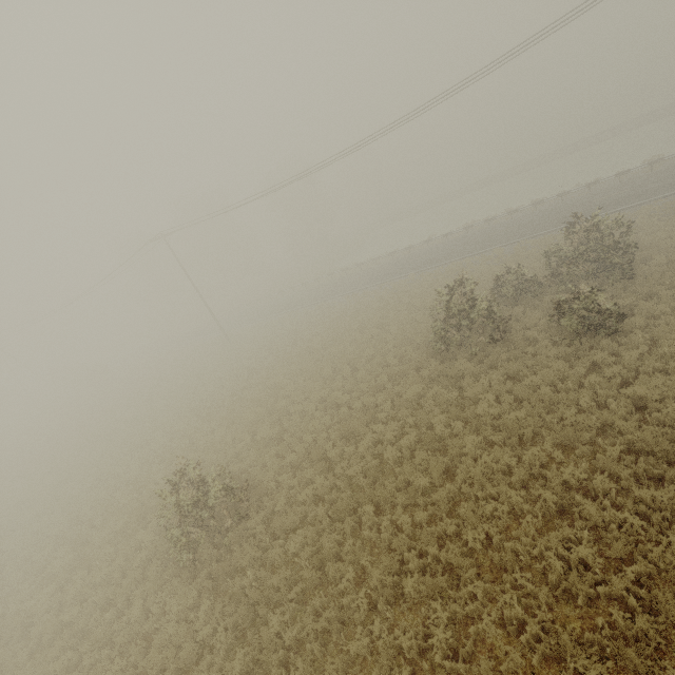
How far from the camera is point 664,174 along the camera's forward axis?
80.0ft

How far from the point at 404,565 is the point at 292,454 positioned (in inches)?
261

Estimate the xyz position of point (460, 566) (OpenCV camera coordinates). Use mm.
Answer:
(2897, 5408, 7957)

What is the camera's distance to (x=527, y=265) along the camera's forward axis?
21.1 meters

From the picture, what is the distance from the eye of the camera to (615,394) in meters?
10.1

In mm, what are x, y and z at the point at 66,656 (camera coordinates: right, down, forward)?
(-8222, 9697, 10258)

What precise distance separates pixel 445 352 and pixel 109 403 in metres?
34.3

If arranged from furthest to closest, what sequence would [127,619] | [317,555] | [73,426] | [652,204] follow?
1. [73,426]
2. [652,204]
3. [127,619]
4. [317,555]

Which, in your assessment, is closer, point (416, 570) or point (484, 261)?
point (416, 570)

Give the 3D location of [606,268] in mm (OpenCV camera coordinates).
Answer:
(12376, -3173, 15500)

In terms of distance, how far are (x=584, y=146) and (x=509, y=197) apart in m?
18.3

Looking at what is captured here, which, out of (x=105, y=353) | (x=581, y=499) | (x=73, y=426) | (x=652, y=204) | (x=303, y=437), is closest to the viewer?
(x=581, y=499)

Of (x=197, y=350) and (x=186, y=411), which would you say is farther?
(x=197, y=350)

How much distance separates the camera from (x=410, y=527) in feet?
30.3

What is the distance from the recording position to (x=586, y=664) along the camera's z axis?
18.5ft

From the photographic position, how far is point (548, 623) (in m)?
6.37

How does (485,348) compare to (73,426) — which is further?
(73,426)

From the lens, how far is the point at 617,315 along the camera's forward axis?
485 inches

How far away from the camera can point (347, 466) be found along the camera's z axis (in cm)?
1268
